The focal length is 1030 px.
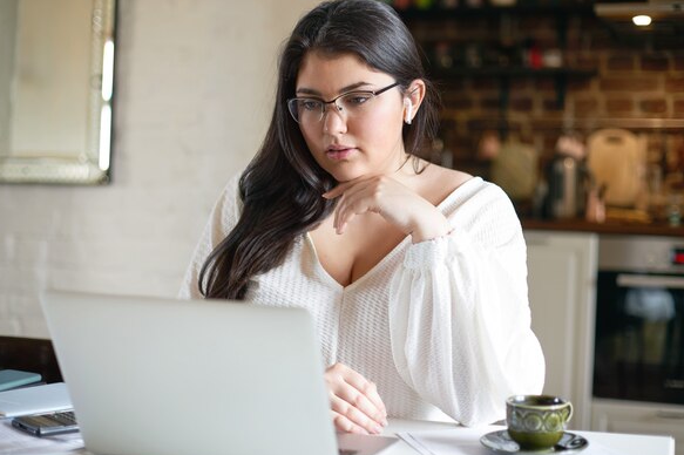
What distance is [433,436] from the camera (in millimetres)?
1387

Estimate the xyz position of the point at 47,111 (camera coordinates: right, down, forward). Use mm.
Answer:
(-1199, -471, 4187)

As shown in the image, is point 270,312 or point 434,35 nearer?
point 270,312

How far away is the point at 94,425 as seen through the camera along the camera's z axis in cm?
121

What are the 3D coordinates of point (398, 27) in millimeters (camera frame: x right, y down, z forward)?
(104, -368, 1892)

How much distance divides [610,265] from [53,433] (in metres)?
2.72

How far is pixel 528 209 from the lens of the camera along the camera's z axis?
13.7ft

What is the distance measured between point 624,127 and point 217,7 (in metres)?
1.71

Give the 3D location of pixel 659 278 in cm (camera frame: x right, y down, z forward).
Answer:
(113, 18, 366)

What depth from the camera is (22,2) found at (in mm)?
4220

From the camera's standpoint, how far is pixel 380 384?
1826 millimetres

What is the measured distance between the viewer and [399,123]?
74.7 inches

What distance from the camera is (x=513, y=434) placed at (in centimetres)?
127

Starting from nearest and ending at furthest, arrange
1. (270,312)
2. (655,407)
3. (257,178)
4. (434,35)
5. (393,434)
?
(270,312), (393,434), (257,178), (655,407), (434,35)

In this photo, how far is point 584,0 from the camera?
411cm

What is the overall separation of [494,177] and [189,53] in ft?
4.42

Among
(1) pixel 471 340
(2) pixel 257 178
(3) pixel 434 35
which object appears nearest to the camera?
(1) pixel 471 340

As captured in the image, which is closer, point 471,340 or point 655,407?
point 471,340

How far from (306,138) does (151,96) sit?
7.79 feet

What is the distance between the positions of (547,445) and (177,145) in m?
3.03

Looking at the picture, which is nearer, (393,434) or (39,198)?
(393,434)

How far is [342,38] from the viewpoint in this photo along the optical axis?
1.82 meters

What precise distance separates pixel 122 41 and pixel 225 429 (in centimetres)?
326
